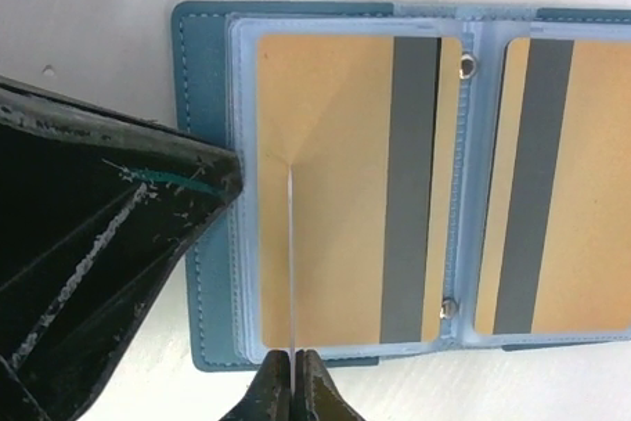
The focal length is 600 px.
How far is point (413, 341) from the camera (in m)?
0.183
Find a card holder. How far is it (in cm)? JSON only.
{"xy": [462, 140], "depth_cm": 16.6}
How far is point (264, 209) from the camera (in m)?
0.163
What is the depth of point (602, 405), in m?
0.219
